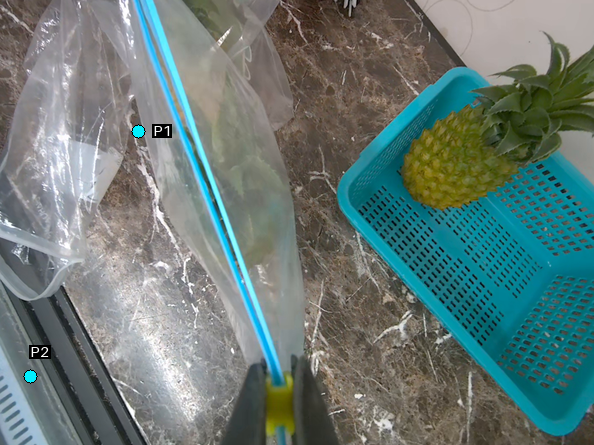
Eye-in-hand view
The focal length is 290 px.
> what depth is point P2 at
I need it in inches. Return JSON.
{"value_in": 13.4}
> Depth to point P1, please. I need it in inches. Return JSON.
{"value_in": 16.4}
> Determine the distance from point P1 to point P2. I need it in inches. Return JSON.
{"value_in": 13.1}
